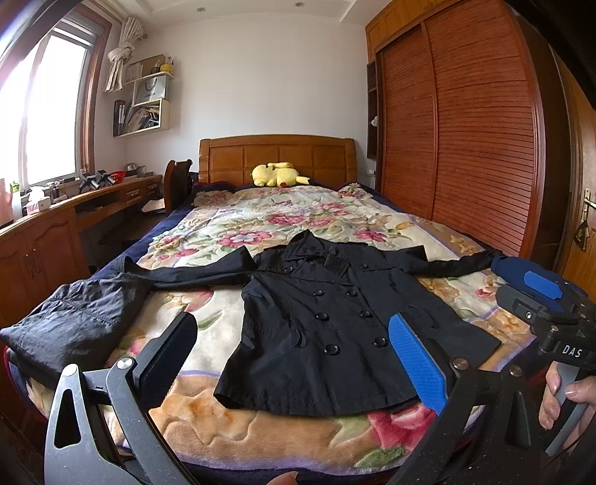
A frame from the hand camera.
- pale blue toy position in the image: not in view
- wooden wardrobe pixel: column 465, row 142
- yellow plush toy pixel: column 277, row 174
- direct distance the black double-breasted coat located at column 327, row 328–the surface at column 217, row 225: 0.831 m
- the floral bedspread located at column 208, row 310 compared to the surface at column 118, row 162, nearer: the floral bedspread located at column 208, row 310
